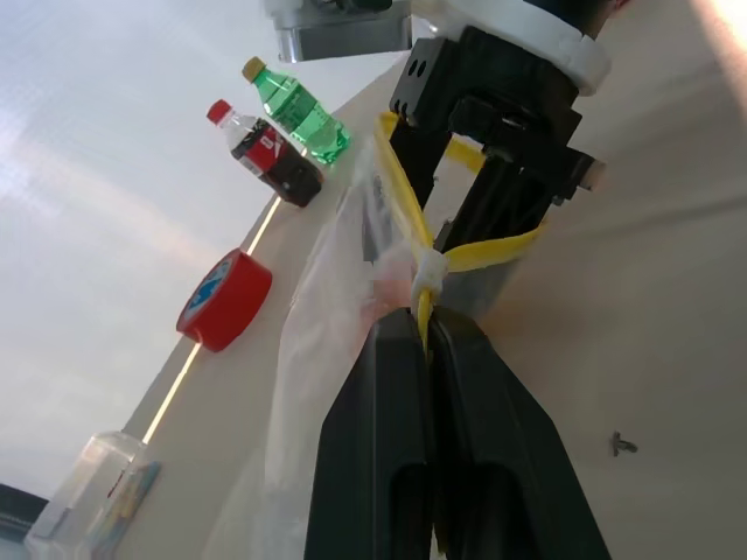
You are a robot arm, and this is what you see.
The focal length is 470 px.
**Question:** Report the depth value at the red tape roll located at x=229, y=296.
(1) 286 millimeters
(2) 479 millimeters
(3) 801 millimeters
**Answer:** 2

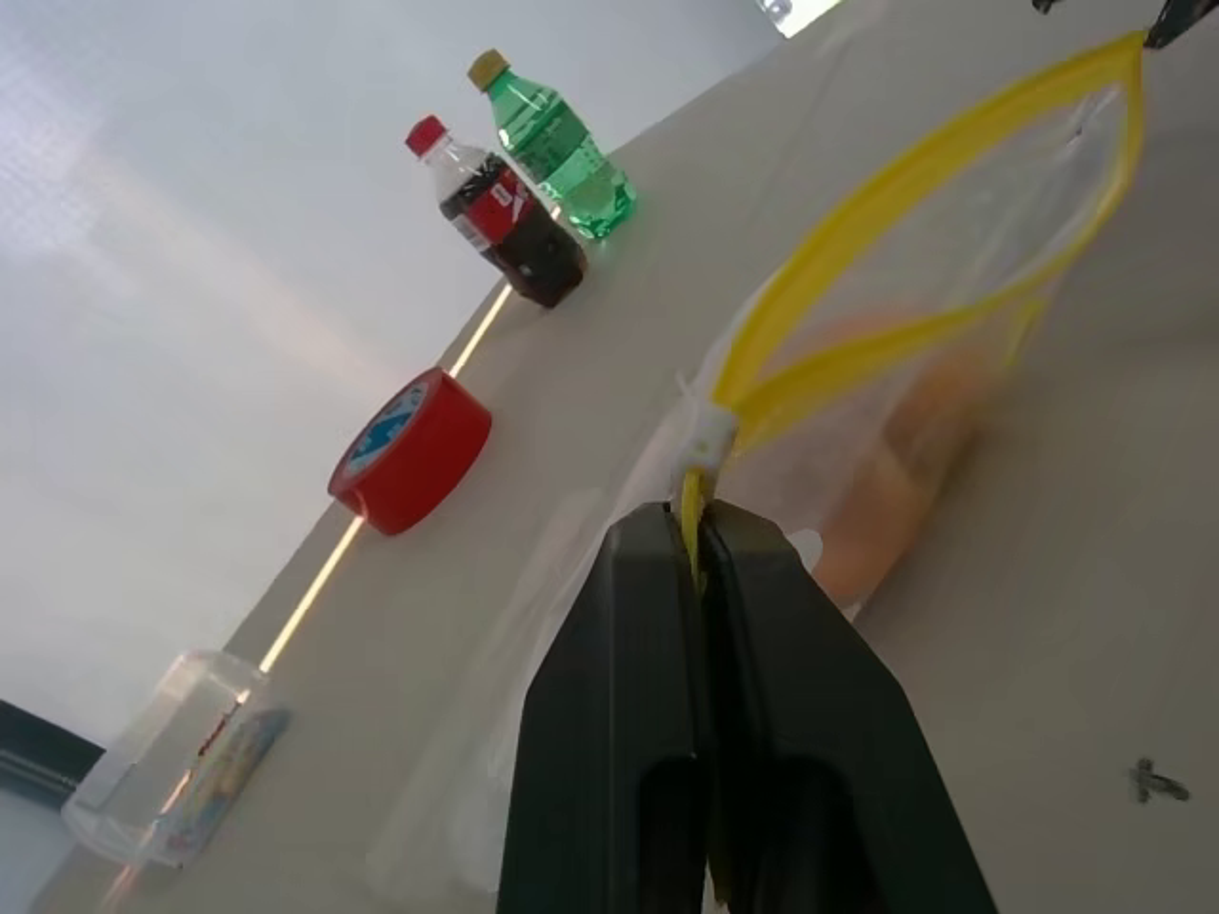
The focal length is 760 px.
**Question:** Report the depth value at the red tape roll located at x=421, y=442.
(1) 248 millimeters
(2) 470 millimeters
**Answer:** 2

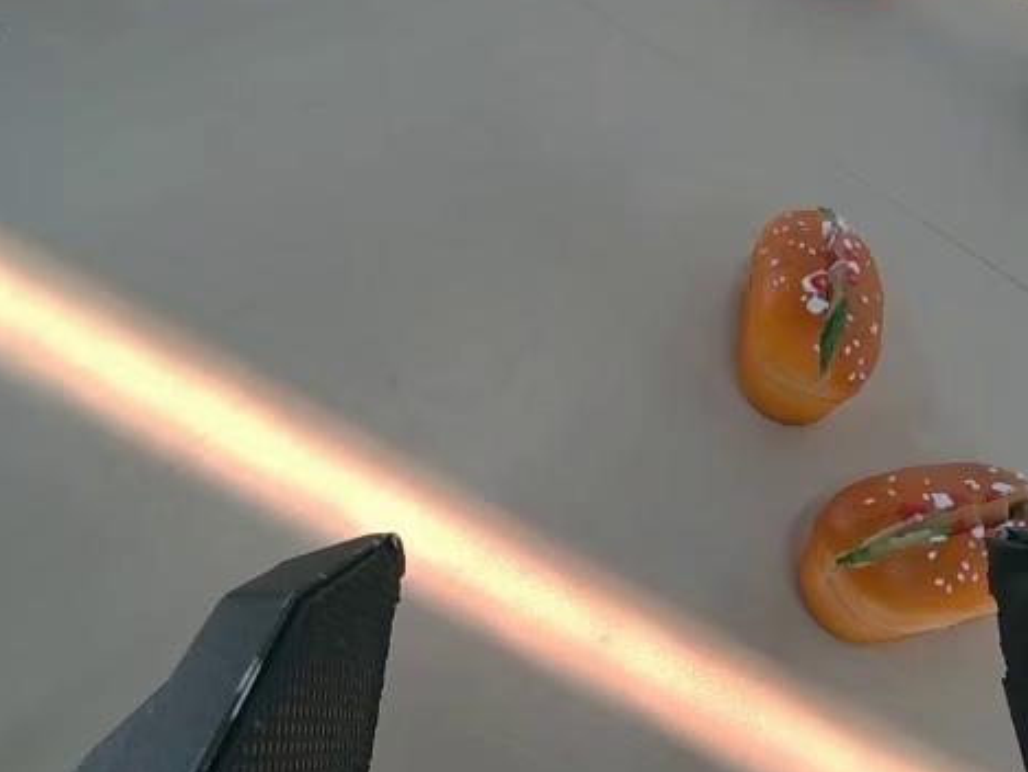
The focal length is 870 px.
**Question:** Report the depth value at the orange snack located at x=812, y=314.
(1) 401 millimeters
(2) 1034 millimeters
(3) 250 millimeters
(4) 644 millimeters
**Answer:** 3

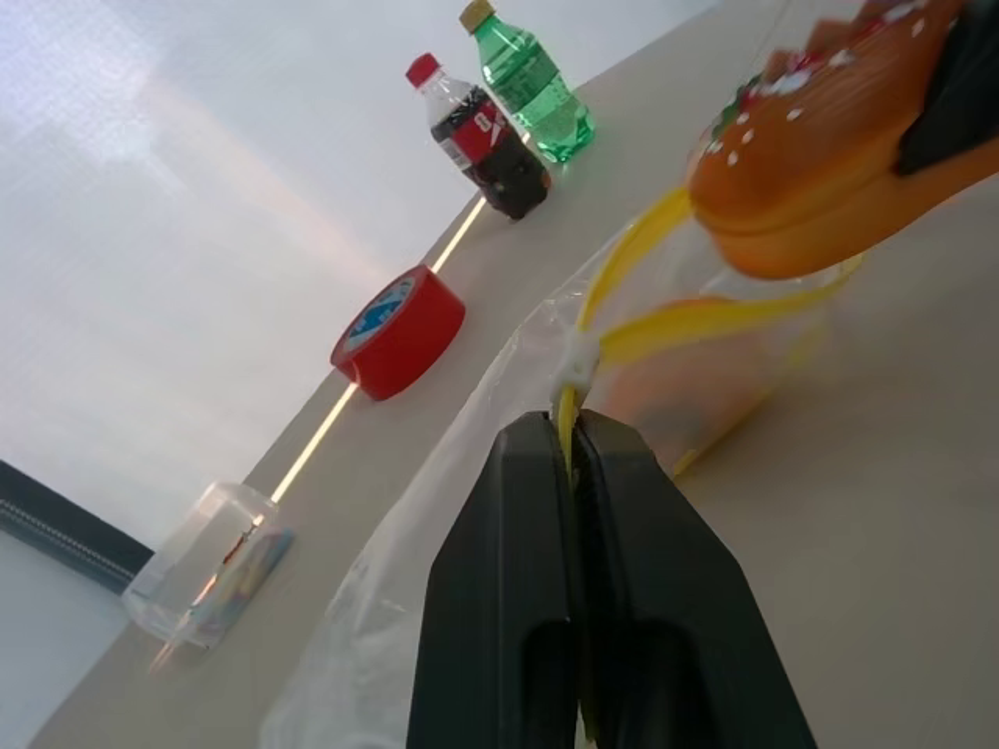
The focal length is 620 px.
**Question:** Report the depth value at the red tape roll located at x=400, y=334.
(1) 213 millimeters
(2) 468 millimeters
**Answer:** 2

